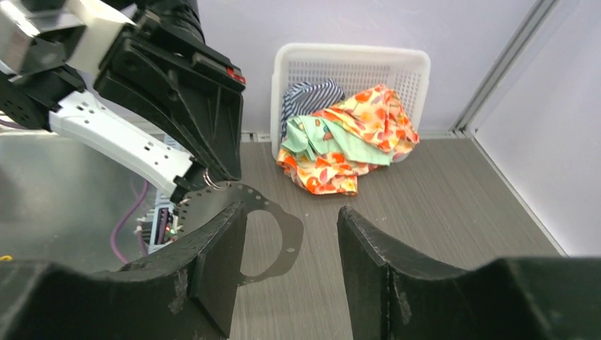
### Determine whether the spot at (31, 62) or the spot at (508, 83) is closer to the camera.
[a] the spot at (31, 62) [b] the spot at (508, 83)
a

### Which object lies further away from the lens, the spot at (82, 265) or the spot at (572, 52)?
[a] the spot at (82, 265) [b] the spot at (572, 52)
b

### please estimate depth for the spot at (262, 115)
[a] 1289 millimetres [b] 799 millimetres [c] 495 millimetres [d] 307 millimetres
b

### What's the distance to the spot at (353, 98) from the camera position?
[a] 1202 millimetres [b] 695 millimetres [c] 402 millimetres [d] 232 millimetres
b

